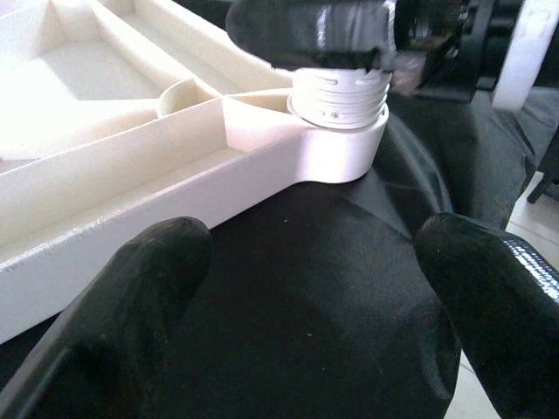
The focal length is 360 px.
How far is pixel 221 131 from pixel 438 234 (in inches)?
5.47

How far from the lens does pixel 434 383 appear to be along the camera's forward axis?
0.136 m

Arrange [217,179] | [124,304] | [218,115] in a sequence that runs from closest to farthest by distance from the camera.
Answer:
[124,304] → [217,179] → [218,115]

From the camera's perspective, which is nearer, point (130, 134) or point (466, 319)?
point (466, 319)

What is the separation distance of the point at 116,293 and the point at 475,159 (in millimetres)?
220

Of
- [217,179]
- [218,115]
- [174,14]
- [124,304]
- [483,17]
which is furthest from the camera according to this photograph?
[174,14]

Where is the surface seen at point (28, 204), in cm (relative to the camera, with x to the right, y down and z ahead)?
(-10.9, -0.1, 15.1)

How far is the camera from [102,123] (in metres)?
0.185

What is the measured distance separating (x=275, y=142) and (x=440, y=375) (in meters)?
0.122

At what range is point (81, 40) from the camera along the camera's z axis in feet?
0.936

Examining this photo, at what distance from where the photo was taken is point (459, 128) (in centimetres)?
23.4

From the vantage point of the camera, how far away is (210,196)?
159 mm

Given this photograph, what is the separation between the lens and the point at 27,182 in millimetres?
146

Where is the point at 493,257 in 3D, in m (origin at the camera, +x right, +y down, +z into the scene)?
(0.043, 0.010, 0.070)

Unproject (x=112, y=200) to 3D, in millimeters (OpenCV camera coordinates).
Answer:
(-84, -4, 175)

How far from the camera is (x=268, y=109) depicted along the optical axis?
19.4 centimetres

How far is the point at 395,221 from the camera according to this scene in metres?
0.187

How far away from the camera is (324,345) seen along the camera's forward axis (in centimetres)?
14.4

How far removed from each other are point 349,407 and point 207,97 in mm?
166

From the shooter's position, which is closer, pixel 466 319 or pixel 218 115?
pixel 466 319

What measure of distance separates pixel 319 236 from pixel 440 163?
0.096 meters

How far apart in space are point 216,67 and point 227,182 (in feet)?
0.444

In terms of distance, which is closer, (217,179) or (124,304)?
(124,304)
